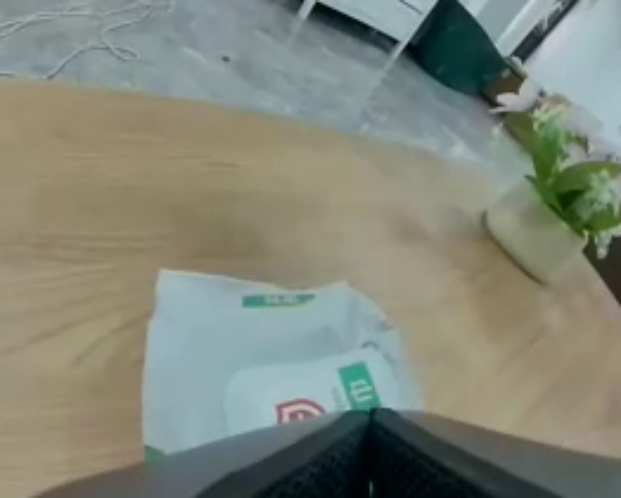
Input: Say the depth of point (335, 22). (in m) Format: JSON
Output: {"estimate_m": 2.59}
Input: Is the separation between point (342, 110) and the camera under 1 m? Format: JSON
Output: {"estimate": false}
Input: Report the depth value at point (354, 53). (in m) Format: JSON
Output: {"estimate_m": 2.27}
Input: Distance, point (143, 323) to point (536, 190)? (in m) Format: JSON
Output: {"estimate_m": 0.40}
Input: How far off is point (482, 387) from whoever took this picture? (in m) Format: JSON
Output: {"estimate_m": 0.24}
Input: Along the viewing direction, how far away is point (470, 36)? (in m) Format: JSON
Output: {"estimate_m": 2.66}
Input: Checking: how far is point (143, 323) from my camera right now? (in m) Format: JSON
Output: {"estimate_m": 0.17}
